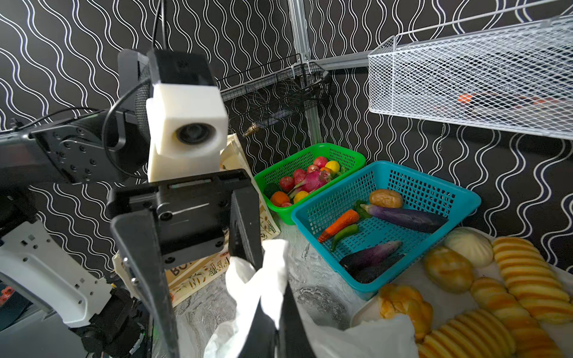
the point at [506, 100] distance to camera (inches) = 10
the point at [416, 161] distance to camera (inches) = 21
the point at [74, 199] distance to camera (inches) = 22
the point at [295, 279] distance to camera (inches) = 19
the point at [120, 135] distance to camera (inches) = 8
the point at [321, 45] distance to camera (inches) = 26
